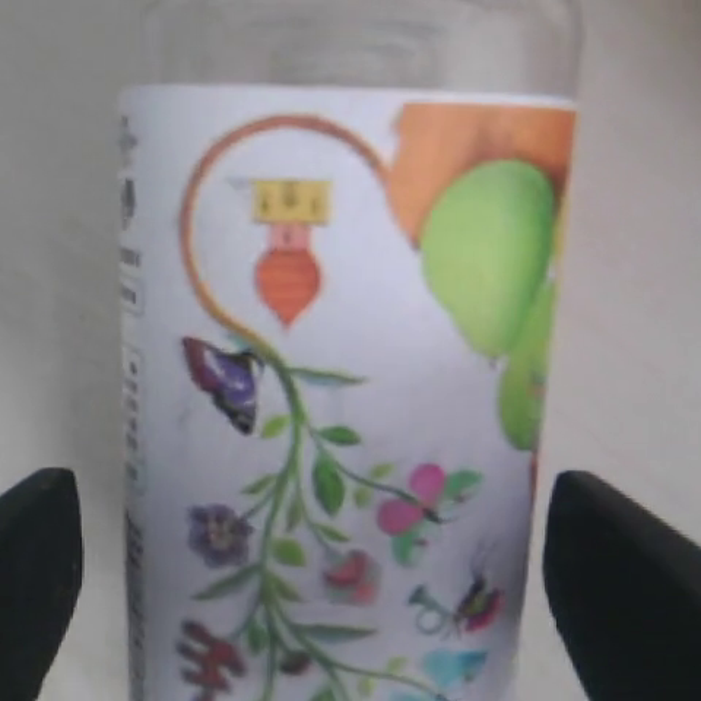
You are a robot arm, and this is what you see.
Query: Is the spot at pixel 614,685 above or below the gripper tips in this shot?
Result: The spot at pixel 614,685 appears below the gripper tips in the shot.
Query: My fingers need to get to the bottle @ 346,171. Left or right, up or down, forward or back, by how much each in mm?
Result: Travel 2 millimetres to the right, 62 millimetres up and 22 millimetres back.
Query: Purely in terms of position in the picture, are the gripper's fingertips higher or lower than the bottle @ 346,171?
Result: The gripper's fingertips are lower in the picture.
